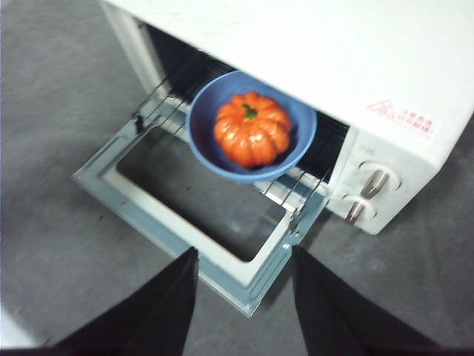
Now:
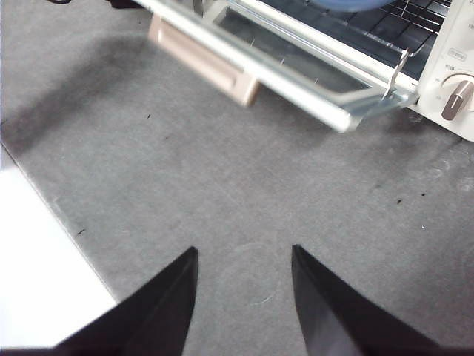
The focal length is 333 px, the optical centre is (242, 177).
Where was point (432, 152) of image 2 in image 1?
[345, 238]
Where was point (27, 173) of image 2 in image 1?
out of view
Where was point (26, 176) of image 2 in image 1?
out of view
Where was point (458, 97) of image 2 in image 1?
[352, 217]
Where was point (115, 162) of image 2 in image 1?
[71, 272]
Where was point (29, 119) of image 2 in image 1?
out of view
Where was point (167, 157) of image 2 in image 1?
[121, 262]
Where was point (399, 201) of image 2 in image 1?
hidden
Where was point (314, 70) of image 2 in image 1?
hidden
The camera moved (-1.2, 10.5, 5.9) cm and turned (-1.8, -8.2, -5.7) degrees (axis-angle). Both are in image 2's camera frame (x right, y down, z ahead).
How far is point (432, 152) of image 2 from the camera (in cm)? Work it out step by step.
Same point in image 1: (345, 238)
Lens distortion: small
With the camera's turn undone = (345, 238) rotated by (1.8, 8.2, 5.7) degrees = (393, 243)
Shift in y = 243 − 152 = 91 px
Pixels from centre = 243 − 177 = 66 px
Depth = (focal length × move down − pixels from centre × move ahead) ÷ shift = (333 × 10.5 − 66 × 5.9) ÷ 91 = (3496.5 − 389.4) ÷ 91 = 3107.1 ÷ 91 = 34.1 cm
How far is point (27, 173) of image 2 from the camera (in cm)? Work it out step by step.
Same point in image 1: out of view, so can't triangulate
Estimated depth ≈ 40.9 cm
